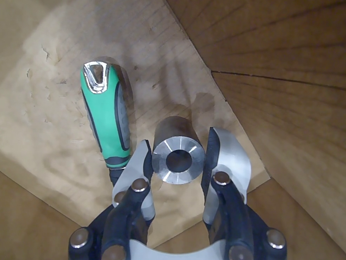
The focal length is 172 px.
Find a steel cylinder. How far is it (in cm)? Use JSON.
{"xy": [177, 159], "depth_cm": 10.9}
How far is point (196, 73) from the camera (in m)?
0.148
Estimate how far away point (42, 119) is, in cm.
14.9
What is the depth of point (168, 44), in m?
0.136
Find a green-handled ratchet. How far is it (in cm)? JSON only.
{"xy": [108, 117], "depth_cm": 12.6}
